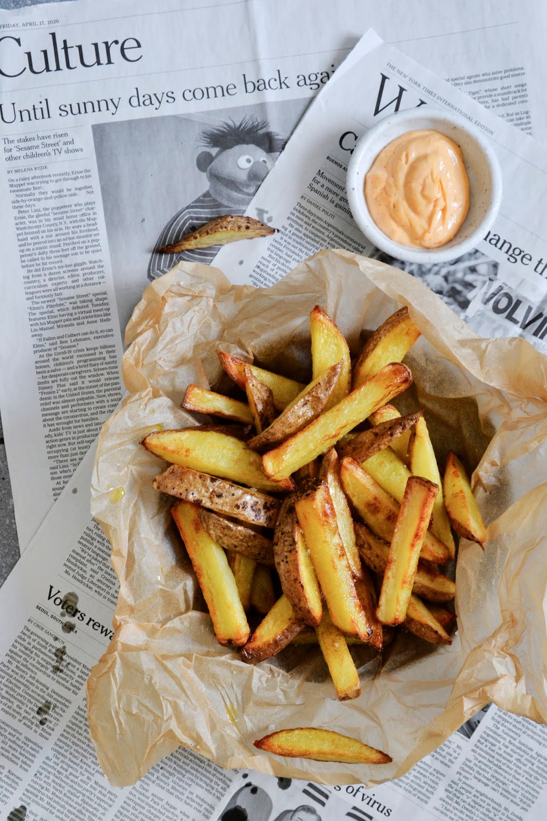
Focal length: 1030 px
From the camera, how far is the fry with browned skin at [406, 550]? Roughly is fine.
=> Roughly 50 cm.
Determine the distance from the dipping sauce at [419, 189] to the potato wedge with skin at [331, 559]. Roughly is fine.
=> Roughly 22 cm.
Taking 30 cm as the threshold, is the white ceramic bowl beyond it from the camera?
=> Yes.
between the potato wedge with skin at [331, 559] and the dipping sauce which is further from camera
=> The dipping sauce.
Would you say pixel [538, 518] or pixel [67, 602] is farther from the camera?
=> Pixel [67, 602].
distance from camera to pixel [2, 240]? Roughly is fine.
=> Roughly 63 cm.
